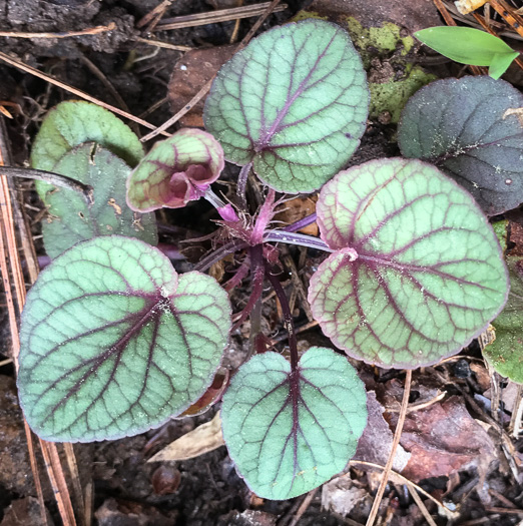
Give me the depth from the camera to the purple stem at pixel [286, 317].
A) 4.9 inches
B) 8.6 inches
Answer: A)
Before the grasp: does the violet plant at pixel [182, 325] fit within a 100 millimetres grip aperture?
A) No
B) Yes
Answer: B)
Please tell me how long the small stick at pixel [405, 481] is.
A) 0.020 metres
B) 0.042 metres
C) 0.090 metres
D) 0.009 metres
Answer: A)
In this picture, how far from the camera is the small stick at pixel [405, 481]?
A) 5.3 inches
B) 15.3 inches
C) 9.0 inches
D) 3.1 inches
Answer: A)
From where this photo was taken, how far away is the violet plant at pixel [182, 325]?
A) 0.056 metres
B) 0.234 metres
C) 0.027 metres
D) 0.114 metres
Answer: D)
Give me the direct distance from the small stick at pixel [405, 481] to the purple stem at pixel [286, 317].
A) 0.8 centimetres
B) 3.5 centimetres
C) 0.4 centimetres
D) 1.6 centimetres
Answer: B)
